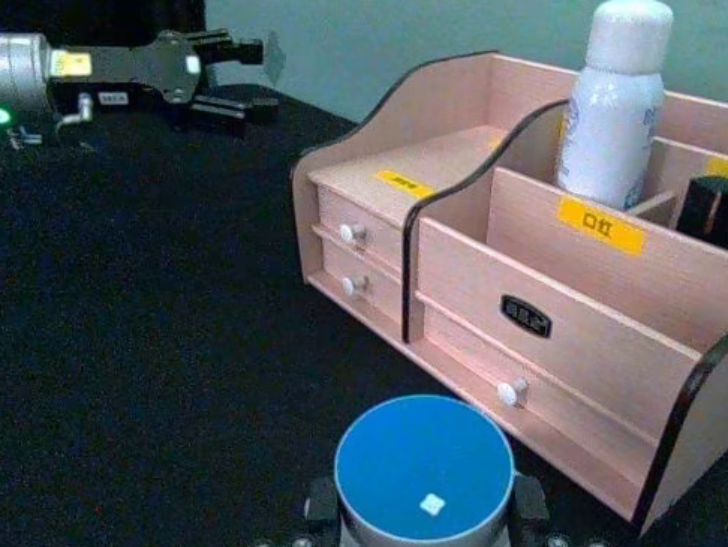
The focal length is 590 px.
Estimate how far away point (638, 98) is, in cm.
27.7
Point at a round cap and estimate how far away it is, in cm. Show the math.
Location: (629, 26)
Edges: (593, 27), (667, 42)
Size in pixels = √((667 − 593)² + (42 − 27)²) = 76 px
True size ≈ 3.4 cm
Depth = focal length × true size ÷ size in pixels = 590 × 3.4 ÷ 76 = 26.4 cm
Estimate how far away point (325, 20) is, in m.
0.756
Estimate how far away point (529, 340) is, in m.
0.286
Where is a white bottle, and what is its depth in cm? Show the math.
Location: (619, 89)
Edges: (574, 89), (660, 110)
Size in pixels = √((660 − 574)² + (110 − 89)²) = 89 px
True size ≈ 4.2 cm
Depth = focal length × true size ÷ size in pixels = 590 × 4.2 ÷ 89 = 27.8 cm
